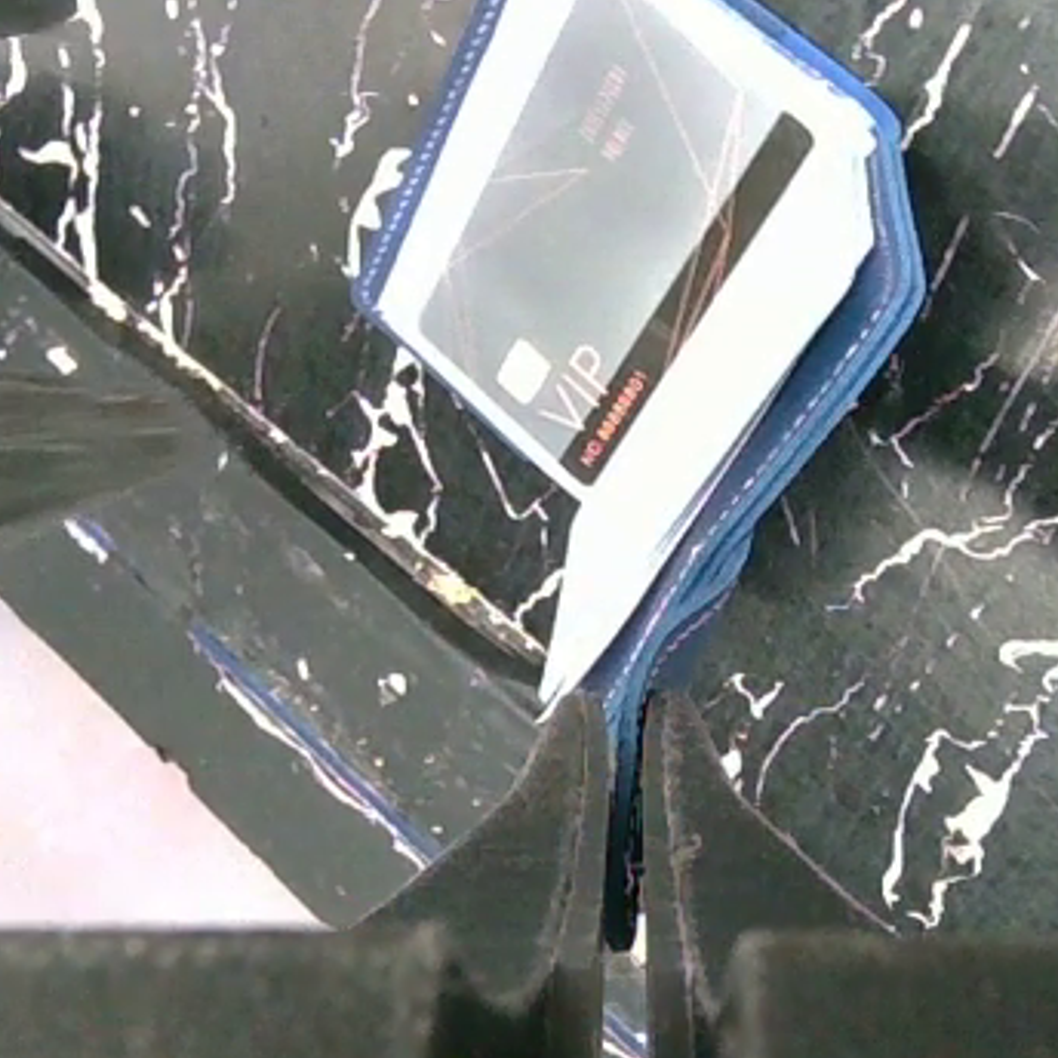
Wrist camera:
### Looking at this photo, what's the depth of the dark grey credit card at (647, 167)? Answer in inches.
9in

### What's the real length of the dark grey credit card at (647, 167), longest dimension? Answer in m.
0.08m

